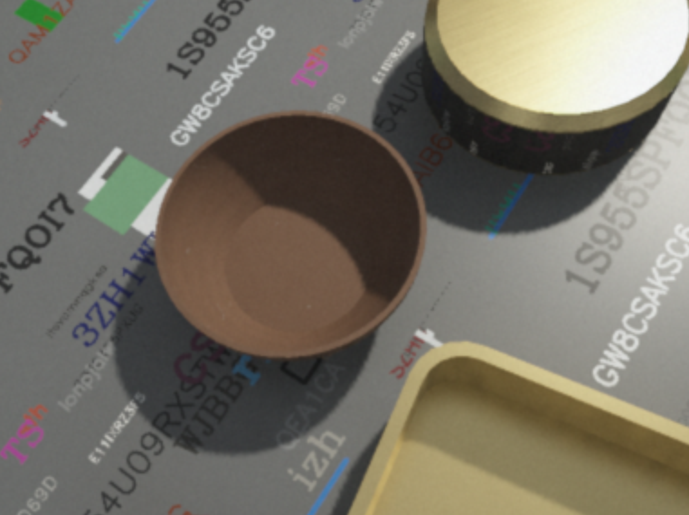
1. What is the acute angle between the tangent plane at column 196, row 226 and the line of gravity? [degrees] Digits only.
33
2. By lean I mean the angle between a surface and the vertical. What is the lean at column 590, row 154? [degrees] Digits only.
0
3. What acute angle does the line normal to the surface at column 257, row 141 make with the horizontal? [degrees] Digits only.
18
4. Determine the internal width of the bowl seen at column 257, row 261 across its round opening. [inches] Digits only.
3.2
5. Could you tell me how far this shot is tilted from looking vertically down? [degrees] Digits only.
24
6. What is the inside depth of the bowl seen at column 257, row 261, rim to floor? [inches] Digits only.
1.1
